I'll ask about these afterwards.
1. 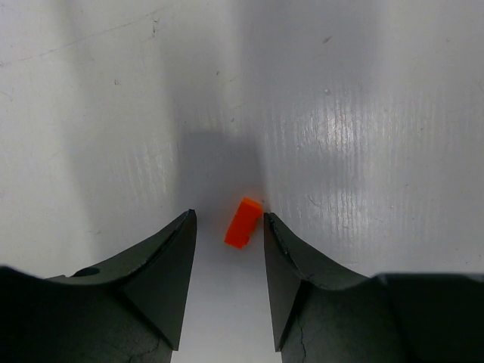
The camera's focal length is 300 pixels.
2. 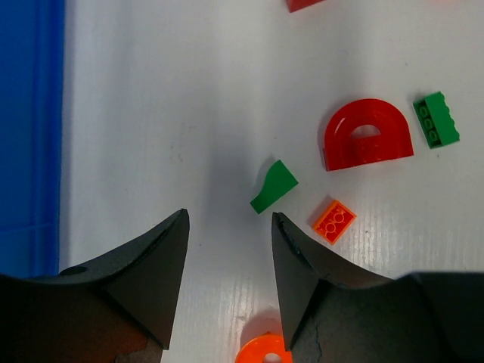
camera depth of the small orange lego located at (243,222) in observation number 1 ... 6 inches.
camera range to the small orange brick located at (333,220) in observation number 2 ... 7 inches.
